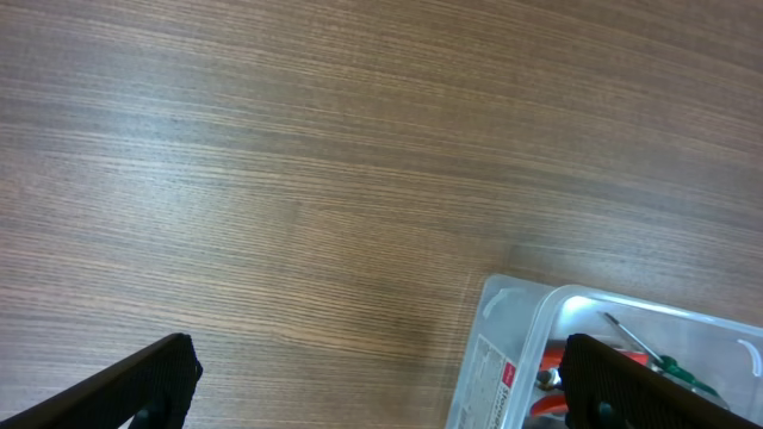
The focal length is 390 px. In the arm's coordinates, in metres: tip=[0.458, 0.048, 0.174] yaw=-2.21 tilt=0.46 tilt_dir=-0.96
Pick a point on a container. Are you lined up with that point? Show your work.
Container: pixel (531, 315)
Going straight down, the gripper lands at: (341, 256)
Gap right in the image ≈ 0.097 m
Gap up in the image ≈ -0.021 m
Image right, in the arm's axes = (cos(yaw), sin(yaw)) = (cos(-2.21), sin(-2.21)) = (-0.597, -0.803)
Image up, in the arm's axes = (-sin(yaw), cos(yaw)) = (0.803, -0.597)
Move = gap right × image right + gap up × image up = 0.097 × (-0.597, -0.803) + (-0.021) × (0.803, -0.597) = (-0.075, -0.065) m
New position = tip + move = (0.458, 0.048) + (-0.075, -0.065) = (0.383, -0.017) m
Distance to move = √((-0.075)² + (-0.065)²) = 0.099 m
Lined up (within 0.02 m)? 0.099 ≥ 0.02, so no
